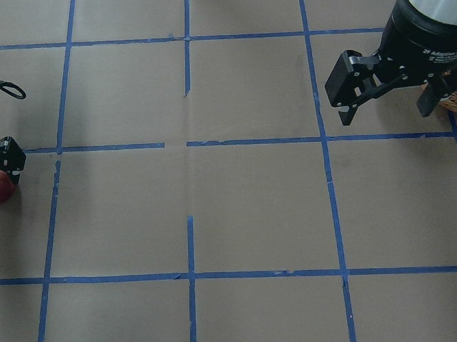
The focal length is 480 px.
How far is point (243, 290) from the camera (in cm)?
77.3
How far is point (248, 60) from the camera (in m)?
0.951
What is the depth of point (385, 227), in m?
0.802
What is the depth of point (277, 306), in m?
0.762
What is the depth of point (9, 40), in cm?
100.5
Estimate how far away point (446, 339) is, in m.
0.728
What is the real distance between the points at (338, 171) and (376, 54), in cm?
41.1
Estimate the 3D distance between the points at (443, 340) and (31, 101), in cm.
82.2
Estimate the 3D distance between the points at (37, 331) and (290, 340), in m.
0.398
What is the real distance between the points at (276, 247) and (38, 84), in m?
0.554
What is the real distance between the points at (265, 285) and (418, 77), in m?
0.423
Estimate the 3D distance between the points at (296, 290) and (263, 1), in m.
0.590
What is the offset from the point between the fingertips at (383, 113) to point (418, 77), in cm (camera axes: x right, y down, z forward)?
0.5, -3.0, -7.2
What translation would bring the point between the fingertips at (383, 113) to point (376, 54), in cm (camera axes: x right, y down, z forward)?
-4.2, -5.1, -8.3
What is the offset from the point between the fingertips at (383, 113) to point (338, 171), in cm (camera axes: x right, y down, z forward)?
4.7, 7.8, 29.6
